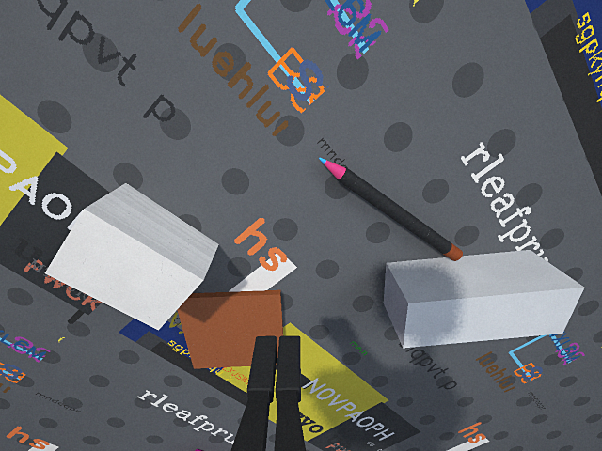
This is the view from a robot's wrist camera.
**Question:** Project the fingertip-to-pen vector onto the approach axis: how long is it?
**Answer:** 73 millimetres

**Question:** Project the fingertip-to-surface at (450, 3) vector onto the approach axis: how long is it?
**Answer:** 81 millimetres

**Question:** Project the fingertip-to-block at (134, 256) vector onto the approach axis: how long is it?
**Answer:** 39 millimetres

**Question:** Project the fingertip-to-tile at (229, 325) vector onto the approach axis: how long is it?
**Answer:** 75 millimetres

**Question:** Project the fingertip-to-block at (478, 298) vector onto the approach axis: how long is it?
**Answer:** 43 millimetres

